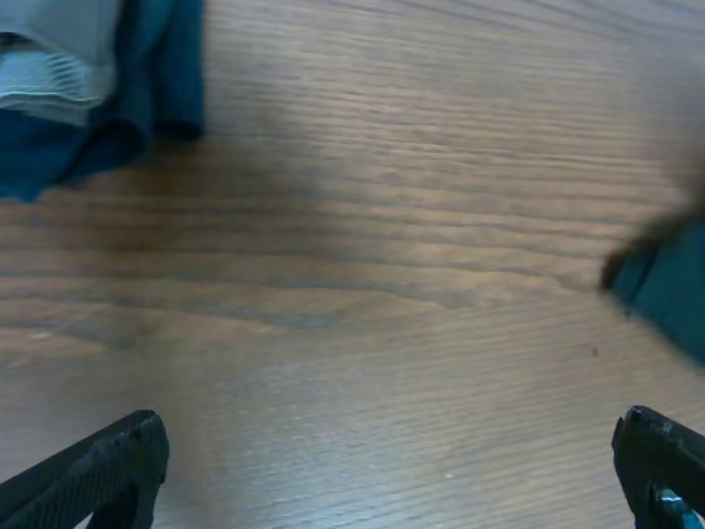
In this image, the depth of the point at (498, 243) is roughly 10.9 inches.
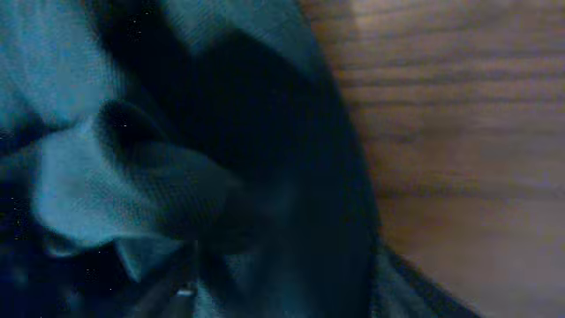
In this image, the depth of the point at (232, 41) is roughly 3.4 inches.
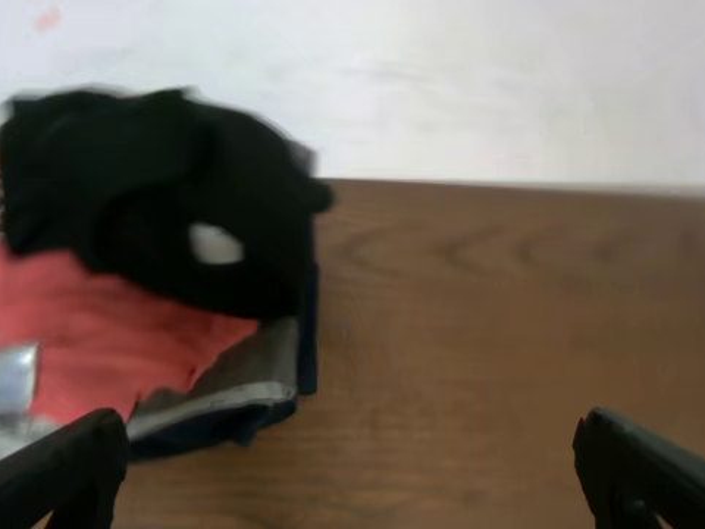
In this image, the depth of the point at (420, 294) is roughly 19.4 inches.
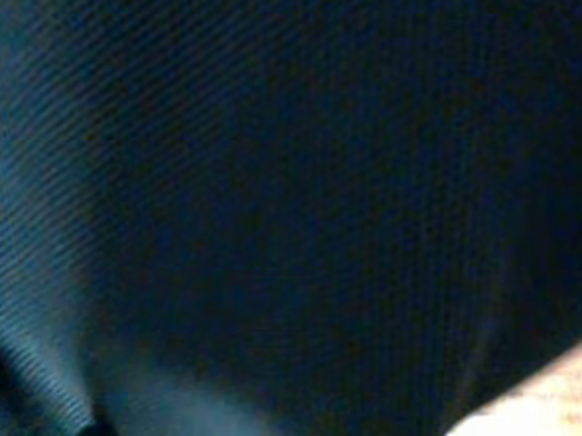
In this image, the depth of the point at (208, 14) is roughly 3.1 inches.
